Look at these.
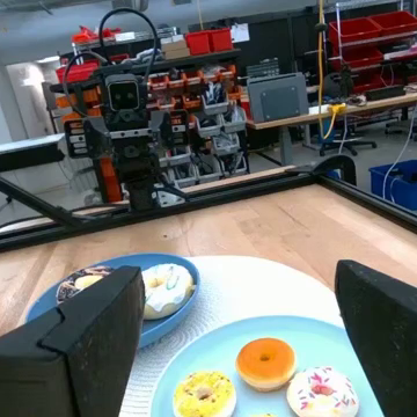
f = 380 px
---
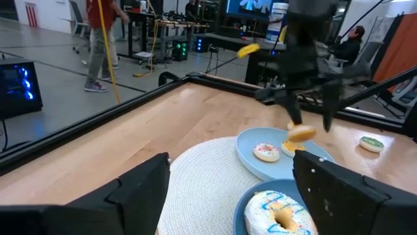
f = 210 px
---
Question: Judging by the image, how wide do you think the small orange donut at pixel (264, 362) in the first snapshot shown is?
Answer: Roughly 1.9 inches.

